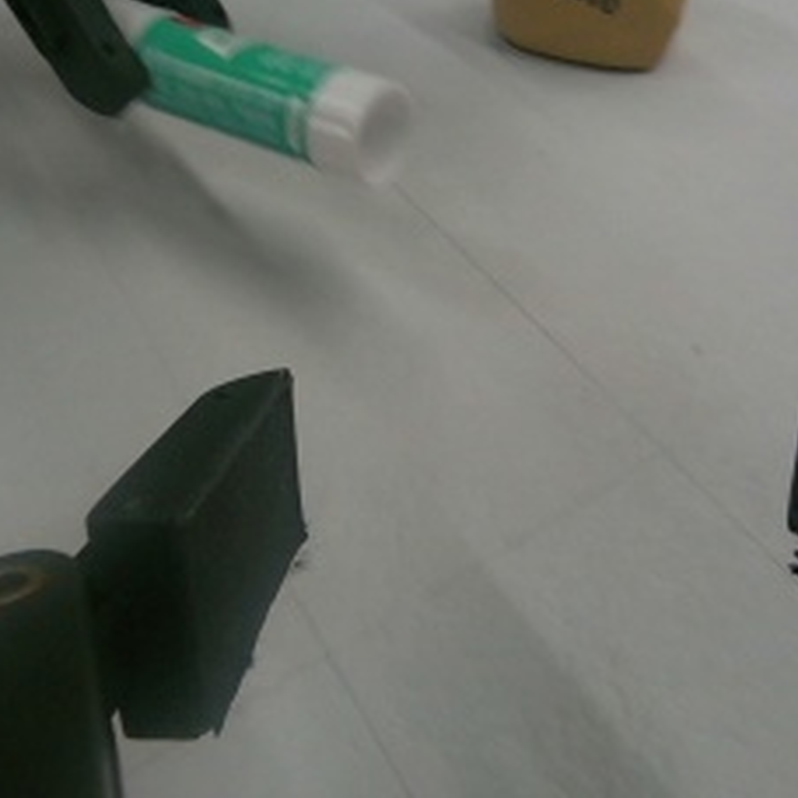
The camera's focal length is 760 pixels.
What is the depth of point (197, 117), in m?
0.193
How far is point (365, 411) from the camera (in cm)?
19.1
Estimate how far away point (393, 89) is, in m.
0.180
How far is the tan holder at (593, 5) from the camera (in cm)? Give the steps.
Real size ~ 7.5 cm
Edges: (495, 15), (680, 15)
Size in pixels = 680 - 495 = 185 px
Depth = focal length * real size / size in pixels = 760 * 7.5 / 185 = 30.8 cm
